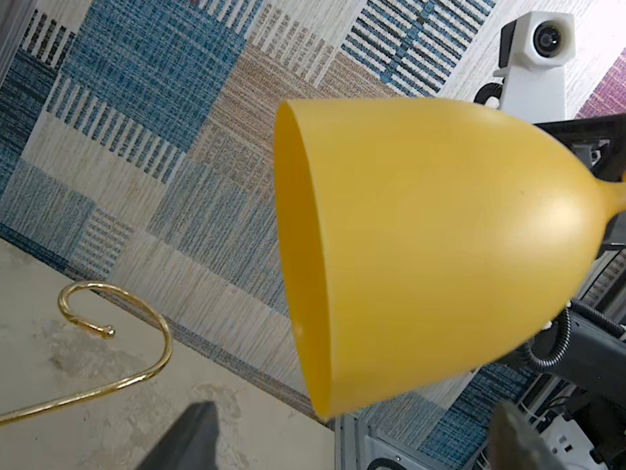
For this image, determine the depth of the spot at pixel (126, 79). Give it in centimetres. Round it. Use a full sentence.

The distance from the camera to the spot at pixel (126, 79) is 68 centimetres.

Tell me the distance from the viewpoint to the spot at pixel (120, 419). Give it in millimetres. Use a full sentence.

The spot at pixel (120, 419) is at a depth of 614 millimetres.

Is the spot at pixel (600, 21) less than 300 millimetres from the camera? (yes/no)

No

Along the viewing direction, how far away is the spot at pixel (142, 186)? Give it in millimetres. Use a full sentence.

The estimated depth of the spot at pixel (142, 186) from the camera is 743 millimetres.

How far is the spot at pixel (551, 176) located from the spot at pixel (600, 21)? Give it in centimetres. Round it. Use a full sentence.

The direct distance between the spot at pixel (551, 176) and the spot at pixel (600, 21) works out to 66 centimetres.

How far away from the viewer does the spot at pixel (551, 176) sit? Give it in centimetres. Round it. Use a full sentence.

The spot at pixel (551, 176) is at a depth of 12 centimetres.

